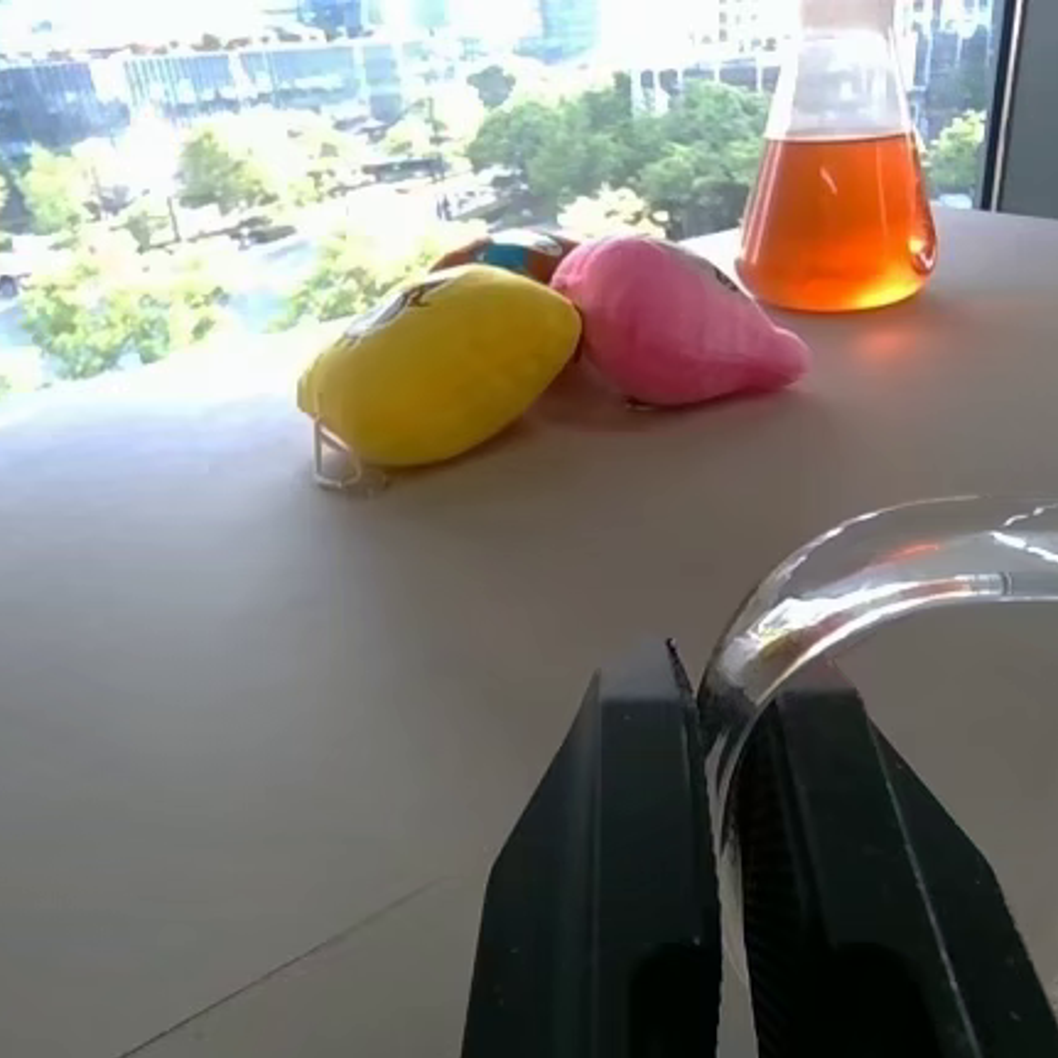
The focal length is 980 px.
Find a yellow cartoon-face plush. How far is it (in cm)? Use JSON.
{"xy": [430, 374], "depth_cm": 32.7}
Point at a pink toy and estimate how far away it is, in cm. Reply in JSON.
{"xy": [676, 332], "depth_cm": 36.4}
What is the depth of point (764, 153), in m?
0.486
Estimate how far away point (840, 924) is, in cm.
6.1
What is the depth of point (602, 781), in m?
0.071
